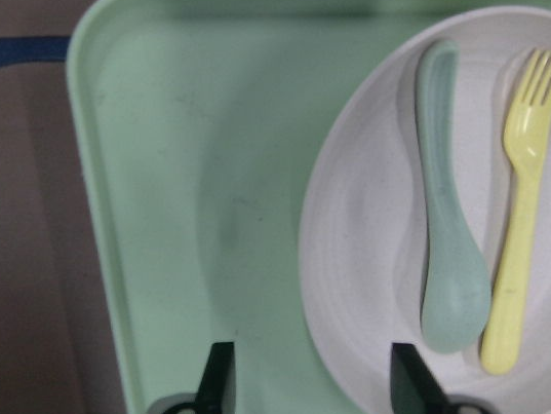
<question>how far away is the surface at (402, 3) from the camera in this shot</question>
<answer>215 millimeters.</answer>
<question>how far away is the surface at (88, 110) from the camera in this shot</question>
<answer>186 millimeters.</answer>
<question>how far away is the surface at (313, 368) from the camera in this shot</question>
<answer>237 millimeters.</answer>
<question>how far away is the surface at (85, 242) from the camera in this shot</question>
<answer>196 millimeters.</answer>
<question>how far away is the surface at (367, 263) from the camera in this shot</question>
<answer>234 millimeters.</answer>
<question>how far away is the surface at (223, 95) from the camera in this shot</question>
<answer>204 millimeters.</answer>
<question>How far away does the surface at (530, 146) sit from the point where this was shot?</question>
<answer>232 millimeters.</answer>
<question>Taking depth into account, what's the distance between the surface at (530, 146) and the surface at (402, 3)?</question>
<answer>92 millimeters.</answer>
